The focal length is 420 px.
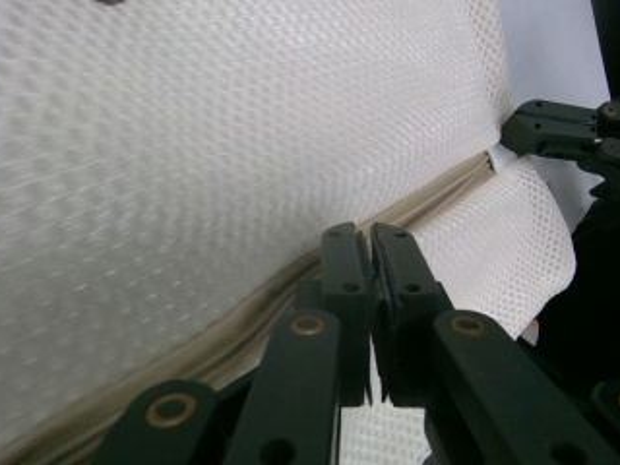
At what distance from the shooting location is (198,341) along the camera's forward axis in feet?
0.312

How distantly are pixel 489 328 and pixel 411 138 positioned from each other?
11.5 centimetres

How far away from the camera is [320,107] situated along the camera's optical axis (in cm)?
14.1

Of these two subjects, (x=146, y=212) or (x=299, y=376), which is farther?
(x=146, y=212)

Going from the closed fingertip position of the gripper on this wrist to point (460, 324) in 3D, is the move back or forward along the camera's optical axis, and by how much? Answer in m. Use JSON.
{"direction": "back", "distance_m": 0.043}

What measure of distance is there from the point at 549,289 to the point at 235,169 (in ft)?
0.550

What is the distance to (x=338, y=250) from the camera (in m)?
0.094

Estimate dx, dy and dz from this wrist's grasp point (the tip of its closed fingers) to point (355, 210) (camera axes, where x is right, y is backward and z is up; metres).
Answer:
(0.003, -0.035, 0.015)

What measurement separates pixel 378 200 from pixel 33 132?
110mm

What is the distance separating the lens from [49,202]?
0.305ft

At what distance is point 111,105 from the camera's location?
102 mm

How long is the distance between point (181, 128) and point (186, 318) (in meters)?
0.050

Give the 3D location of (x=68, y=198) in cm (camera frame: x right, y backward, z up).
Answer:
(-5.4, -9.5, 0.8)

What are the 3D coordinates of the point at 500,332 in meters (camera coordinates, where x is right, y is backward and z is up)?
(0.031, -0.066, -0.016)

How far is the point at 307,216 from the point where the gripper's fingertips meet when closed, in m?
0.022

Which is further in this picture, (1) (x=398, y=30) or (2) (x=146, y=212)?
(1) (x=398, y=30)

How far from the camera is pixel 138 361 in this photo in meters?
0.087

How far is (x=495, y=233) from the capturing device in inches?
7.58

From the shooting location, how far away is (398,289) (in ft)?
0.254

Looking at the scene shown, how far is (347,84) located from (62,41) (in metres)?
0.089

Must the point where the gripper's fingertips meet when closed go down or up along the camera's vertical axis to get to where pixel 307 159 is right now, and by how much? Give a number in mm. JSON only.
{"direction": "up", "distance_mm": 31}

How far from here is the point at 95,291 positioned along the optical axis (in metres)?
0.083

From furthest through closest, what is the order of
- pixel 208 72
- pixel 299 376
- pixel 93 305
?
1. pixel 208 72
2. pixel 93 305
3. pixel 299 376

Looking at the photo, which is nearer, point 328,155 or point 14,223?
point 14,223

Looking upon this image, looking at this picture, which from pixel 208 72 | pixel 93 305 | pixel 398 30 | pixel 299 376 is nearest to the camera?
pixel 299 376

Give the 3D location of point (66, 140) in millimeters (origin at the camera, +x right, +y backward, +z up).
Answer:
(-55, -96, 21)
